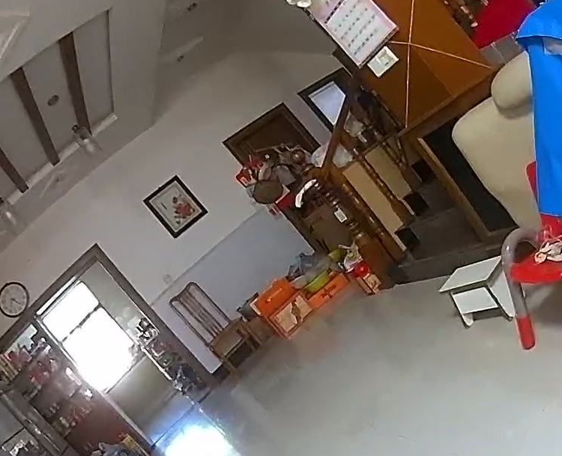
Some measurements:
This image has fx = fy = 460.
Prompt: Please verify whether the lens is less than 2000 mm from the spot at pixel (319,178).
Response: no

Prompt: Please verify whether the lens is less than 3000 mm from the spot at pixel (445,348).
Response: yes

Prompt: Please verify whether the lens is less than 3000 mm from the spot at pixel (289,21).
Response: no

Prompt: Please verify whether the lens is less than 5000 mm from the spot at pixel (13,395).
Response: yes

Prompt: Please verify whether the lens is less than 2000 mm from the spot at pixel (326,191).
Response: no

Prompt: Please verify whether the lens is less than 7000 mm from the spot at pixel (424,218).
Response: yes

